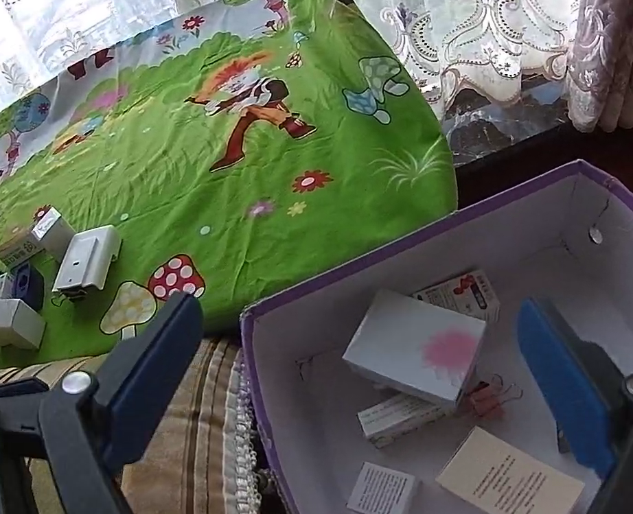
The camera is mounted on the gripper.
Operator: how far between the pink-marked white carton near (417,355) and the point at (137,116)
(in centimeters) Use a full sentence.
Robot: distance from the pink-marked white carton near (417,355) to the point at (137,116) is roughly 53 cm
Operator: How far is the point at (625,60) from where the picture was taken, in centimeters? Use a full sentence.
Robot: Looking through the camera, the point at (625,60) is about 73 cm away.
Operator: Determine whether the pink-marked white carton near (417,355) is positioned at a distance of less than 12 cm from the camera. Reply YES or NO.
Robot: NO.
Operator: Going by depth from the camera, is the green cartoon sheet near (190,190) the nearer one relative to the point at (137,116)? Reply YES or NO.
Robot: YES.
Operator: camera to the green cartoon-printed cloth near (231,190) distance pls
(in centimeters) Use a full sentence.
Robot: Relative to the camera, the green cartoon-printed cloth near (231,190) sits at a depth of 40 cm.
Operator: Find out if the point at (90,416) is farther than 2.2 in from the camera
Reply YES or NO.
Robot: YES.
